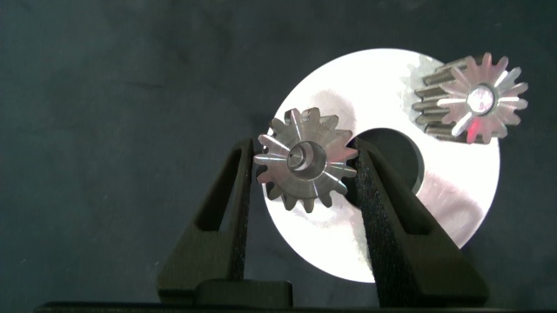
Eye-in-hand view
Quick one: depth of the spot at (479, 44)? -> Somewhere near 15.8 centimeters.
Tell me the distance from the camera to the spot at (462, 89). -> It's about 12.6 centimeters away.
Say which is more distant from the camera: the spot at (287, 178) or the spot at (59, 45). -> I think the spot at (59, 45).
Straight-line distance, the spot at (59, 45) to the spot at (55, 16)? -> I get 1.6 centimeters.
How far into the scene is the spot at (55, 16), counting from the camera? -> It's roughly 15.8 centimeters from the lens.
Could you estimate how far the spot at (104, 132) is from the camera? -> Depth: 16.6 centimeters.
